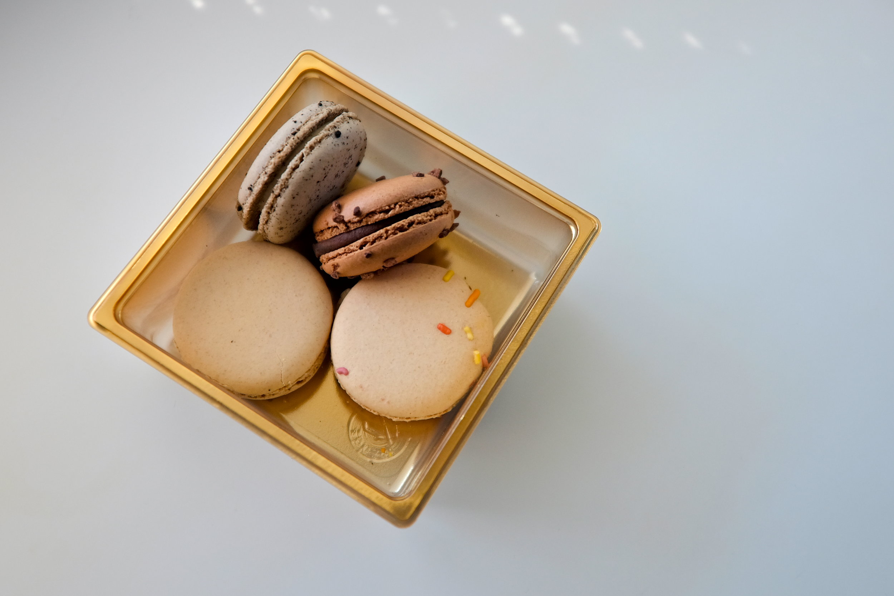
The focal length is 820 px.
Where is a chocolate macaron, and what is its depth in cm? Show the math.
Position in the image: (383, 224)
Endpoints: (315, 252), (445, 197)
Apparent size = sqrt((445 - 315)**2 + (252 - 197)**2) = 141 px
Physical size ~ 3.6 cm
Depth = focal length * physical size / apparent size = 820 * 3.6 / 141 = 20.9 cm
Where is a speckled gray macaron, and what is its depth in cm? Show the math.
Position in the image: (300, 171)
Endpoints: (252, 228), (350, 112)
Apparent size = sqrt((350 - 252)**2 + (228 - 112)**2) = 152 px
Physical size ~ 3.9 cm
Depth = focal length * physical size / apparent size = 820 * 3.9 / 152 = 21.0 cm
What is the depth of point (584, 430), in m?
0.262
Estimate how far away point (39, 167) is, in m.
0.264
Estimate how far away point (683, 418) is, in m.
0.266
